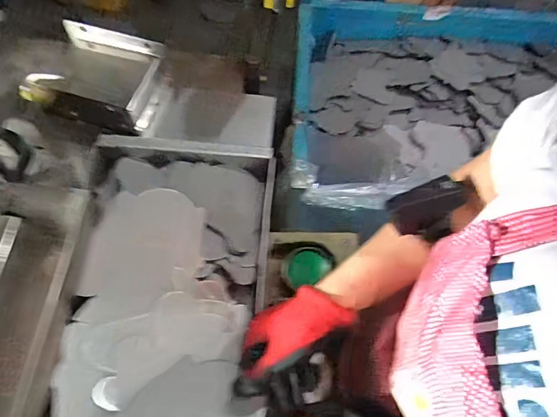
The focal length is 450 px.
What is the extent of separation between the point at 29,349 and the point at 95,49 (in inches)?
20.43

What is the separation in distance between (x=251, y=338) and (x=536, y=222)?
28.1 centimetres

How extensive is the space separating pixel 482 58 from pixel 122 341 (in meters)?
1.365

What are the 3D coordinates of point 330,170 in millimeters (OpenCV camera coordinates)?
(144, -105, 1228)

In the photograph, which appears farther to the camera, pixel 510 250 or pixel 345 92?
pixel 345 92

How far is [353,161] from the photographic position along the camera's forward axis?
49.44 inches

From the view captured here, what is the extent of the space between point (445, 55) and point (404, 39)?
15.5cm

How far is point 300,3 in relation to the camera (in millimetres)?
1411

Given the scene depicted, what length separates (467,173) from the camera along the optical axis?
0.434 metres

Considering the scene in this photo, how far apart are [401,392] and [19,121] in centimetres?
56.7

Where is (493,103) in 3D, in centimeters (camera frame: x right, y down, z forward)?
(64.1, -31.3, 132.5)

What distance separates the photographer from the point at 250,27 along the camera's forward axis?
1491 mm

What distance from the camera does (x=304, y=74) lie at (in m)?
1.470

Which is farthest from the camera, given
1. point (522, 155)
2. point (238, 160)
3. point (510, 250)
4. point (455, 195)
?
point (238, 160)

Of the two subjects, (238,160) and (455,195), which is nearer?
(455,195)

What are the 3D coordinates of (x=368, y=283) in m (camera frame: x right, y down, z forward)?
(0.085, 0.071, 0.424)

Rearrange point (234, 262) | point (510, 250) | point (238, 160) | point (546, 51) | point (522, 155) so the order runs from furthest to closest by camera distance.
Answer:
point (546, 51) → point (238, 160) → point (234, 262) → point (522, 155) → point (510, 250)

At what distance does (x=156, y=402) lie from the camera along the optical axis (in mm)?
449

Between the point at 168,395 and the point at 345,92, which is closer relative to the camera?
the point at 168,395

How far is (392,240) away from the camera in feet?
1.413

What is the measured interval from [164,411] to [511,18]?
1.564 metres

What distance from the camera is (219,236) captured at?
55.3 cm

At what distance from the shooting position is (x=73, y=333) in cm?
45.0
